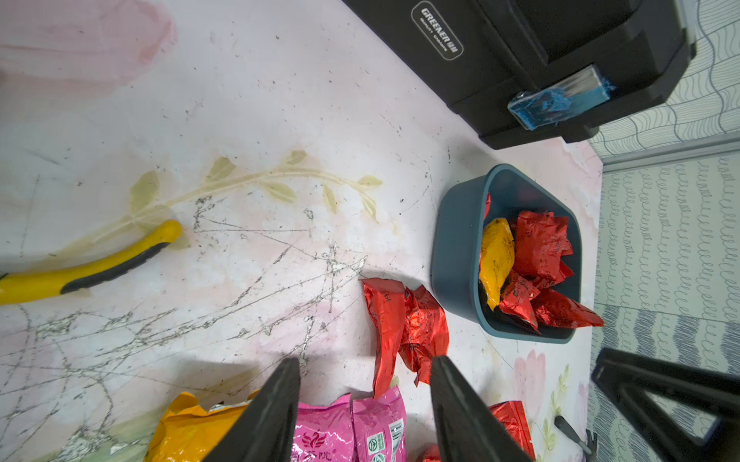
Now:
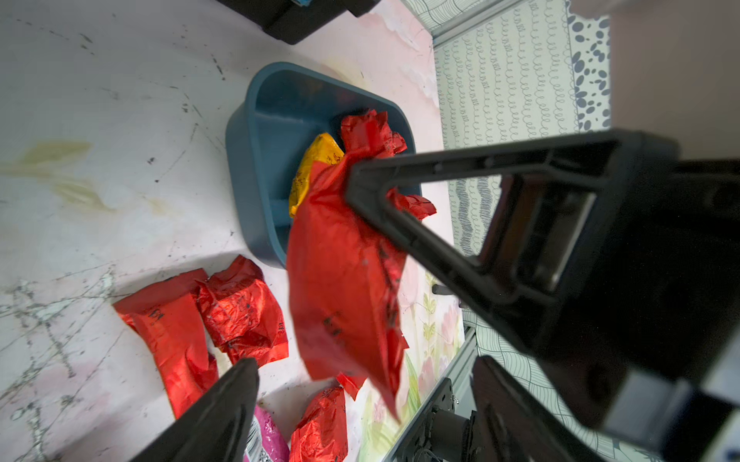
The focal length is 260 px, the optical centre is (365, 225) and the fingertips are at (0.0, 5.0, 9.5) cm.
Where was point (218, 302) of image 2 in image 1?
[418, 310]
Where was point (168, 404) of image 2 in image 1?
[361, 365]
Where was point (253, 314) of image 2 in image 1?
[429, 333]
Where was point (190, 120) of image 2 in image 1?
[426, 183]
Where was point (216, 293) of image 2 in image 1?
[418, 302]
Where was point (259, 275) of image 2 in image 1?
[438, 306]
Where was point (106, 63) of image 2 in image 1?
[401, 140]
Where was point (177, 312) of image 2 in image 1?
[396, 303]
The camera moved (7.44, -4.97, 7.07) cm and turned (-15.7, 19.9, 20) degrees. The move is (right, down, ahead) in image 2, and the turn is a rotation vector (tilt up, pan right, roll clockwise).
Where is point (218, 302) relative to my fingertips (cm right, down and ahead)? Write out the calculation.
Match in image 1: (418, 310)
Lens distortion: small
With the camera's turn undone = (418, 310) rotated by (15.7, -19.9, -20) degrees = (340, 229)
Disparity in x = 340 - 218 = 122 px
Pixels from centre = 340 - 365 = -25 px
Depth = (focal length × move right - pixels from centre × move ahead) / disparity = (260 × 7.44 - (-25) × 7.07) / 122 = (1934.4 - (-176.75)) / 122 = 2111.15 / 122 = 17.3 cm
Right of the camera ≈ -9.7 cm
Down from the camera ≈ 4.9 cm
Offset = (right, down, depth) - fingertips = (-9.7, 4.9, 17.3) - (0.0, 5.0, 9.5) = (-9.7, -0.1, 7.8) cm
Is that point where the fingertips would close? no
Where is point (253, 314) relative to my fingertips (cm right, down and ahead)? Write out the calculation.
Match in image 1: (429, 333)
Lens distortion: small
With the camera's turn undone = (429, 333) rotated by (15.7, -19.9, -20) degrees = (355, 244)
Disparity in x = 355 - 253 = 102 px
Pixels from centre = 355 - 365 = -10 px
Depth = (focal length × move right - pixels from centre × move ahead) / disparity = (260 × 7.44 - (-10) × 7.07) / 102 = (1934.4 - (-70.7)) / 102 = 2005.1 / 102 = 19.7 cm
Right of the camera ≈ -8.4 cm
Down from the camera ≈ 6.3 cm
Offset = (right, down, depth) - fingertips = (-8.4, 6.3, 19.7) - (0.0, 5.0, 9.5) = (-8.4, 1.3, 10.2) cm
Is that point where the fingertips would close? no
